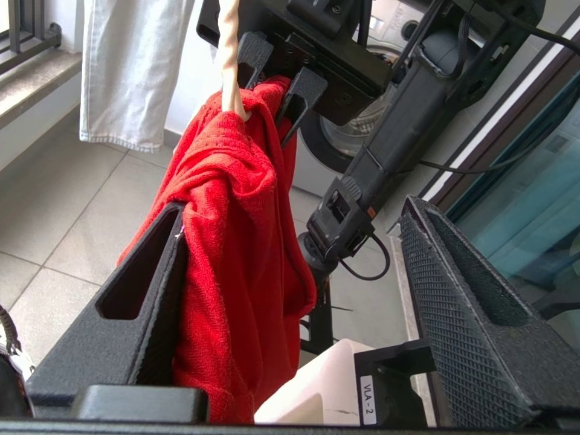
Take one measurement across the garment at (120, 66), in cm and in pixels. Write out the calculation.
Actual size ≈ 19.4 cm
Endpoints: (82, 60), (177, 77)
Size in pixels = sqrt((177 - 82)^2 + (77 - 60)^2) = 97 px
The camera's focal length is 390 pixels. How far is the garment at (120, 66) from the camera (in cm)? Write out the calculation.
Depth = focal length * actual size / size in pixels = 390 * 19.4 / 97 = 78.0 cm
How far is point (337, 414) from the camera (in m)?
0.347
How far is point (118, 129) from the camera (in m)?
0.915
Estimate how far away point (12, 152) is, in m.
1.177
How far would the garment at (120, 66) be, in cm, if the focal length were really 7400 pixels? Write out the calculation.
Depth = focal length * actual size / size in pixels = 7400 * 19.4 / 97 = 1480.0 cm
